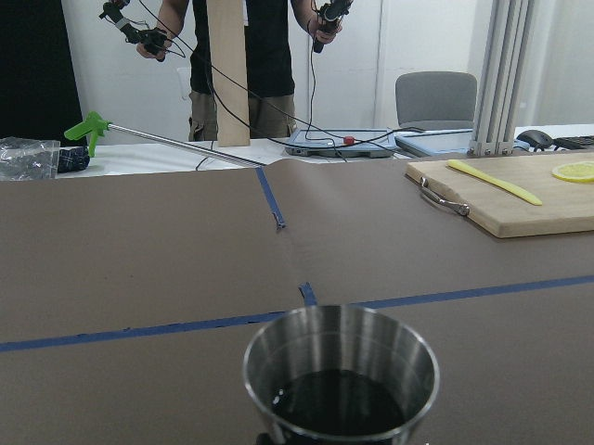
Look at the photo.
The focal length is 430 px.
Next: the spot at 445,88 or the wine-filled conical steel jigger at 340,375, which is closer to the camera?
wine-filled conical steel jigger at 340,375
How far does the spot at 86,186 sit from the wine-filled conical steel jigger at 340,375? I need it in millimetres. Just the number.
510
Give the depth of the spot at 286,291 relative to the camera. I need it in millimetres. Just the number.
354
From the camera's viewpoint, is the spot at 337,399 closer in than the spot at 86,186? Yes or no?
Yes
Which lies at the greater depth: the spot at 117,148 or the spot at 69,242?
spot at 117,148
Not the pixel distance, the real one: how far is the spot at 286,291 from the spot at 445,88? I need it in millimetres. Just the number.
2194
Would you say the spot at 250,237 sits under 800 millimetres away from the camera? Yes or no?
Yes
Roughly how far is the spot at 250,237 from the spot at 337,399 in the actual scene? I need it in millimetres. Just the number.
255
